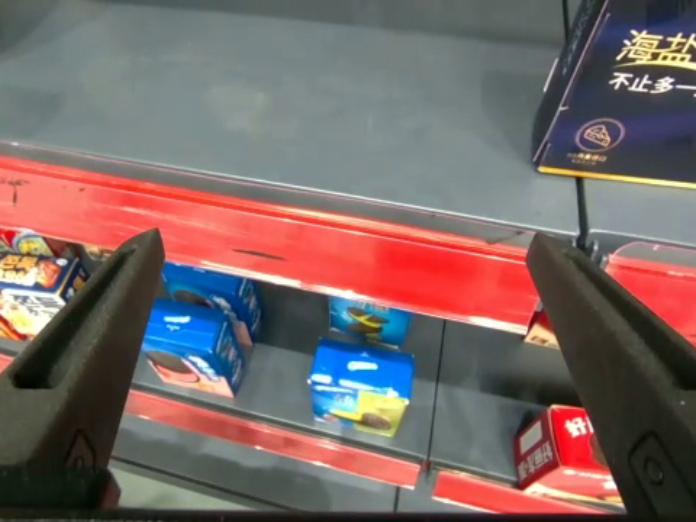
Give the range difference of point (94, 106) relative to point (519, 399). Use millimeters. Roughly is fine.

Approximately -347 millimetres.

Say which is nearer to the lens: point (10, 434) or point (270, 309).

Point (10, 434).

